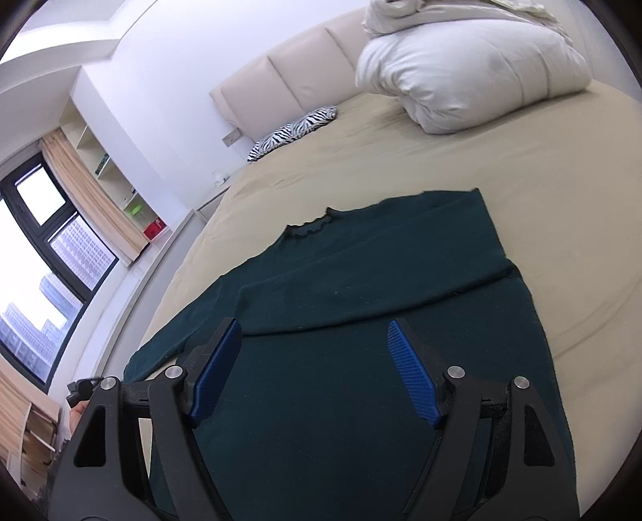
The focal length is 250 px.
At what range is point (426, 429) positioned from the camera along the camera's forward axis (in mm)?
148

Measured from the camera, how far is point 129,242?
81.69 inches

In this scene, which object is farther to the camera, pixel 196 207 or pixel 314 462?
pixel 196 207

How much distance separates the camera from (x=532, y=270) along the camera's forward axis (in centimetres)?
18.5

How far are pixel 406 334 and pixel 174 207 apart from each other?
235.8cm

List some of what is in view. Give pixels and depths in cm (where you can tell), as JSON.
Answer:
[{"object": "padded headboard", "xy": [289, 76], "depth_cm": 133.7}, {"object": "beige bed", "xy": [522, 168], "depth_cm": 27.2}, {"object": "dark green knitted sweater", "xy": [361, 281], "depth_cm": 29.3}, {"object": "zebra cushion", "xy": [293, 132], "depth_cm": 131.9}, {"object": "window", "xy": [40, 261]}]

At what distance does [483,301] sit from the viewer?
20.0 cm

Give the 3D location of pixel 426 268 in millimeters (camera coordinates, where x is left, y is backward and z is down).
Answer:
(-120, -255, 6)

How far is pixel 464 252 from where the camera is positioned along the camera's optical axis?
0.240 meters

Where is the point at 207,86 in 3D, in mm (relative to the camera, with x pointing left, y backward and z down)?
(864, -1477, -1398)

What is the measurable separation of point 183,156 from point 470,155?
85.69 inches

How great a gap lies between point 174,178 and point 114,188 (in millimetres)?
925

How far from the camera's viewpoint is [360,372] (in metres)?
0.213

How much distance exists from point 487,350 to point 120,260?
3016mm

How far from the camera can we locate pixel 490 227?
0.786 feet

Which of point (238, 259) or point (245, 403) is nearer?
point (245, 403)

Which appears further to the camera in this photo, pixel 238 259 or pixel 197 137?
pixel 197 137

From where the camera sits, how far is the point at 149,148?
1607mm
